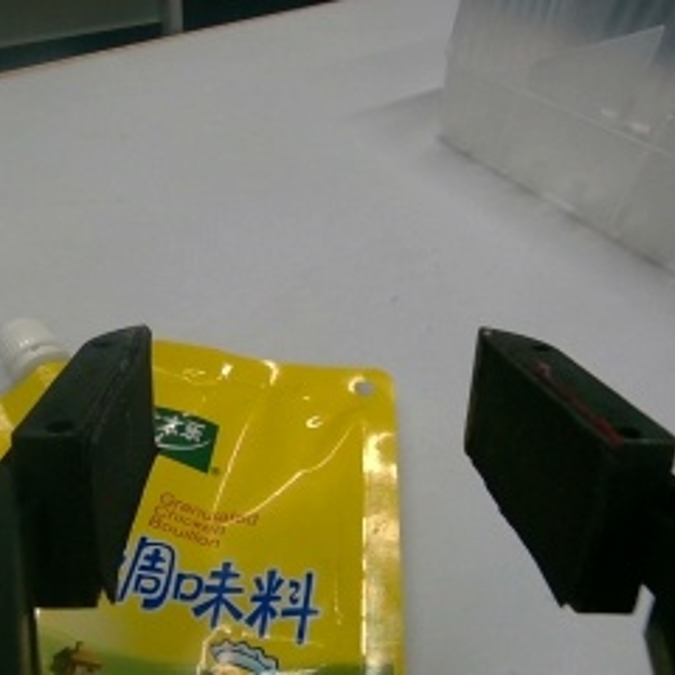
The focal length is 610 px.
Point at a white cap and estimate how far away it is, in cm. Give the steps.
Location: (26, 344)
Edges: (2, 356), (50, 335)
Apparent size = √((50 − 2)² + (356 − 335)²) = 52 px
Physical size ≈ 1.9 cm
Distance from the camera = focal length × physical size ÷ apparent size = 610 × 1.9 ÷ 52 = 22.3 cm
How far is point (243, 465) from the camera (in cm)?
19.8
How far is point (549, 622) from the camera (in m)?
0.178
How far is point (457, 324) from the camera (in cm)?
26.6
